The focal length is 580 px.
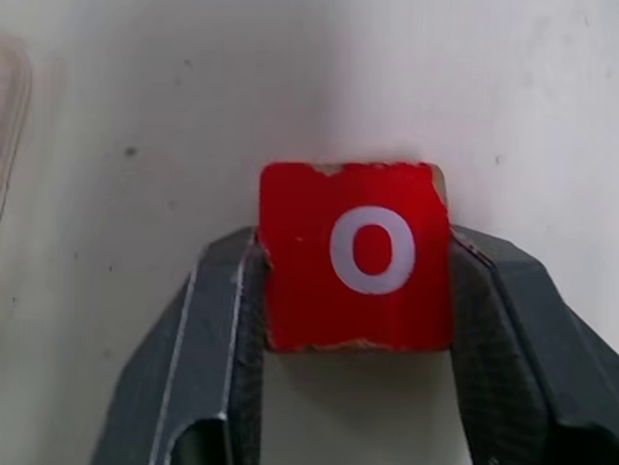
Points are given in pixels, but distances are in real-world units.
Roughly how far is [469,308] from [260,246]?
33mm

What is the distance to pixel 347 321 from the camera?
0.297 ft

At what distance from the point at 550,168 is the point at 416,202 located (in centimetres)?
3.0

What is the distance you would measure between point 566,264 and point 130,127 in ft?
0.272

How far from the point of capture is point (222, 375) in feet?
0.209

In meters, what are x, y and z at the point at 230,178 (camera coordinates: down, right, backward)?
(-0.010, -0.015, -0.105)

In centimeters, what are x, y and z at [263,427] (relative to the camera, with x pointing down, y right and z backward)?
(3.3, -0.8, -9.9)

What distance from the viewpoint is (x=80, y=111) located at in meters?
0.105

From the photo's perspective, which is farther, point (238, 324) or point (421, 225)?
point (421, 225)

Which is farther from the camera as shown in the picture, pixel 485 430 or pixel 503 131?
pixel 503 131

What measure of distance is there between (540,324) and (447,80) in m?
0.056

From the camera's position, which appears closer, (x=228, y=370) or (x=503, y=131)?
(x=228, y=370)

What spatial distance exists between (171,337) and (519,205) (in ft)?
0.225

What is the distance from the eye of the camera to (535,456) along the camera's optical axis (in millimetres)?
63

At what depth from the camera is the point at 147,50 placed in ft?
0.351

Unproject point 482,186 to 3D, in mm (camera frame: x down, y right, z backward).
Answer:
(-9, 31, -107)

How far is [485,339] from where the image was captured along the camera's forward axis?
76 millimetres

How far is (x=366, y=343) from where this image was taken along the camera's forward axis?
0.090m

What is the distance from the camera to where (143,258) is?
0.338ft

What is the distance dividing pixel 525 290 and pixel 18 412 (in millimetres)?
85

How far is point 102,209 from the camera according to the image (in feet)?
0.339
